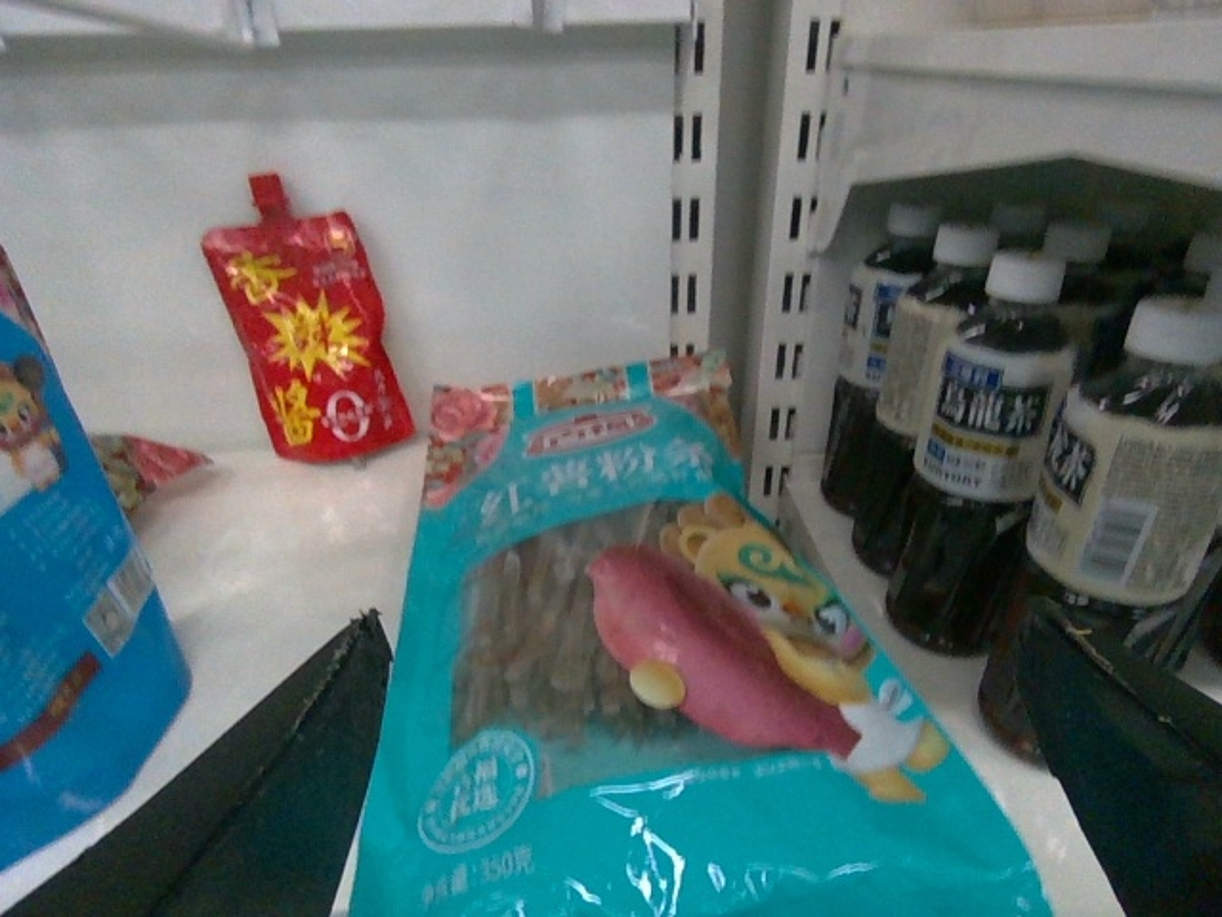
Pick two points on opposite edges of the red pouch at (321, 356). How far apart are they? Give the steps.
Actual size ≈ 17.3 cm
Endpoints: (257, 176), (356, 455)
Size in the image = sqrt((356 - 257)^2 + (455 - 176)^2) = 296 px
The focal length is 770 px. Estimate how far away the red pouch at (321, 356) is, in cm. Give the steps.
Distance = focal length * actual size / size in the image = 770 * 17.3 / 296 = 45.0 cm
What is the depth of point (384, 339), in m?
0.495
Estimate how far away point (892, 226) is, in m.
0.463
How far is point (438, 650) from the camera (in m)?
0.318
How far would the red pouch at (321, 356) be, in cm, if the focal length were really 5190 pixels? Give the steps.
Distance = focal length * actual size / size in the image = 5190 * 17.3 / 296 = 303.3 cm
